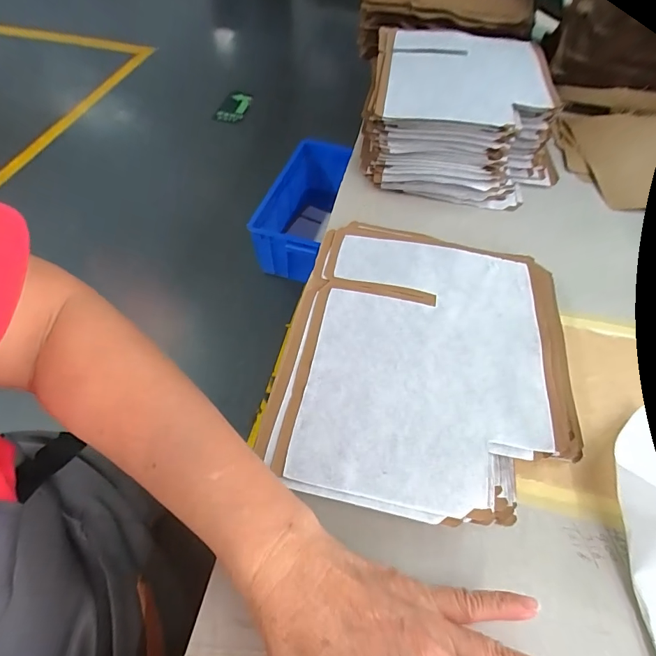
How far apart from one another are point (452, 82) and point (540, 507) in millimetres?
433

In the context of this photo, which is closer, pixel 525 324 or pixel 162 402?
pixel 162 402

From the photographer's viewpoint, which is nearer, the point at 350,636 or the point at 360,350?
the point at 350,636

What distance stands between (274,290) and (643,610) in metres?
2.06

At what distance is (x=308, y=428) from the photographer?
285mm

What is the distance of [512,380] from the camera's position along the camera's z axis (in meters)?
0.31

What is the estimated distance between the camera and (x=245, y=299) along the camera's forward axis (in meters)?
2.31

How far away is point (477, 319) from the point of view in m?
0.34

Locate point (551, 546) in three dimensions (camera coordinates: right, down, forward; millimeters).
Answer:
(150, 146, 273)

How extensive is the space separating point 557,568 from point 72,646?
314mm

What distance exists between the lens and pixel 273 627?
0.638 ft

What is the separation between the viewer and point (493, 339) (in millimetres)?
330

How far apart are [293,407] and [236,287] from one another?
6.841 feet

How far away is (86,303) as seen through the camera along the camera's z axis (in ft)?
0.87

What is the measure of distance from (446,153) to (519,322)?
0.698 feet

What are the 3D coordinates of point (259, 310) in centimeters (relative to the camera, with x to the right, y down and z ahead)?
(-39.2, -10.1, 232.1)

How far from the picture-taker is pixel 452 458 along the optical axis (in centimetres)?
27.5

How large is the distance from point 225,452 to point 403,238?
26.4cm

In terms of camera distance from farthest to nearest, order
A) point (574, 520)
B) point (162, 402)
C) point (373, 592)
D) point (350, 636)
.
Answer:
point (574, 520), point (162, 402), point (373, 592), point (350, 636)

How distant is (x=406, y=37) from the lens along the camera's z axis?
534 millimetres

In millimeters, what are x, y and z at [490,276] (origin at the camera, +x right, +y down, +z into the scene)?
(149, -48, 373)

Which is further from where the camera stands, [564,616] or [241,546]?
[564,616]

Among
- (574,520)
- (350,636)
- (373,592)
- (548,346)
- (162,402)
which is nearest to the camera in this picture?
(350,636)
